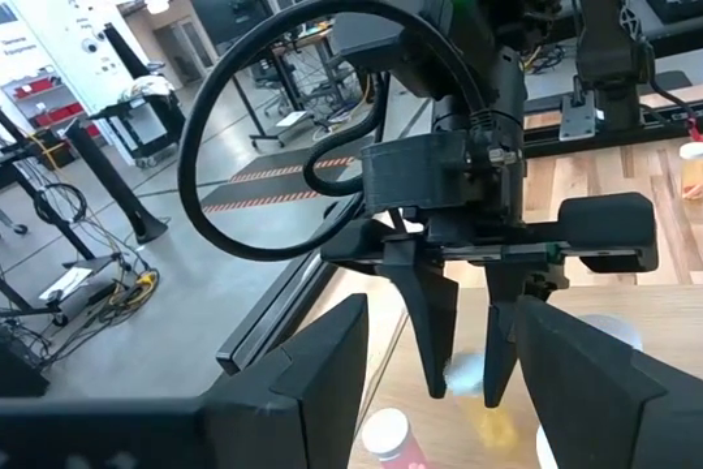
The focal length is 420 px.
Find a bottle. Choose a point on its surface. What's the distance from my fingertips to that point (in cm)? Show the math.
Where the fingertips would meet: pixel (443, 312), depth ≈ 11.0 cm
Bottle: pixel (694, 151), depth ≈ 43.8 cm
Forward = object depth − fingertip depth = 43.8 − 11.0 = 32.8 cm
Right of the fingertips ≈ 29.4 cm
Down from the fingertips ≈ -11.0 cm
Total distance = √(forward² + right² + down²) = √(32.8² + 29.4² + (-11.0)²) = 45.4 cm
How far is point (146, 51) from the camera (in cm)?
471.7
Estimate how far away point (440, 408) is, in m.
0.30
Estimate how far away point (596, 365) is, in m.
0.07
